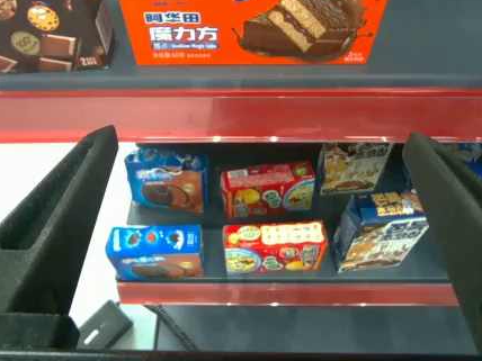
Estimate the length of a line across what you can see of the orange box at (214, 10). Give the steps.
Actual span ≈ 15.7 cm
Opposite edges: (123, 10), (383, 10)
Span in the image = 383 - 123 = 260 px
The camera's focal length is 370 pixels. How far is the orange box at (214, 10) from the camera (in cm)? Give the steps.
Distance from the camera = focal length · actual span / span in the image = 370 · 15.7 / 260 = 22.3 cm
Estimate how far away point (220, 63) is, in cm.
25.4
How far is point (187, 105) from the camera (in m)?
0.248
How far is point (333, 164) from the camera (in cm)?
59.2
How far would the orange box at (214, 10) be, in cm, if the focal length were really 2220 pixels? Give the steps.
Distance from the camera = focal length · actual span / span in the image = 2220 · 15.7 / 260 = 134.1 cm
